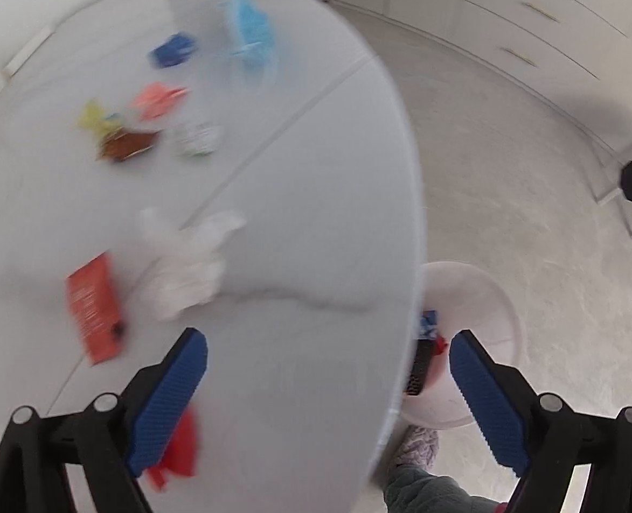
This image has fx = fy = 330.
sensor-to-light blue face mask at (250,33) distance: 11.9 in
the orange-red packet at (91,311) depth (from camera): 8.3 in
estimated depth of the white table at (312,231): 9.9 in
the dark blue wrapper at (171,49) depth (from camera): 12.5 in
estimated depth of the crumpled red wrapper at (181,448): 7.3 in
